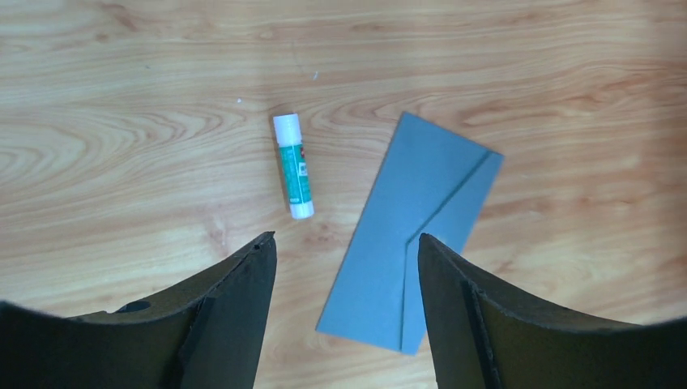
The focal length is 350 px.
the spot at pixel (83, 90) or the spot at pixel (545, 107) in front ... The spot at pixel (83, 90).
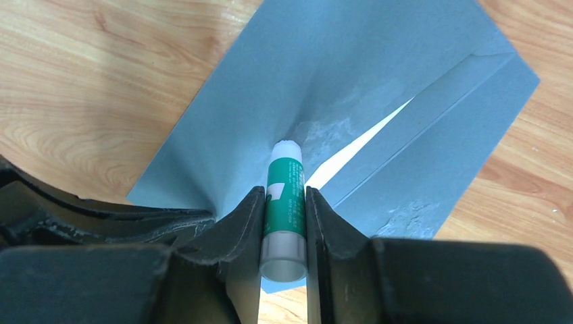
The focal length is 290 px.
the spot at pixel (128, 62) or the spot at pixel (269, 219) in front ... The spot at pixel (269, 219).
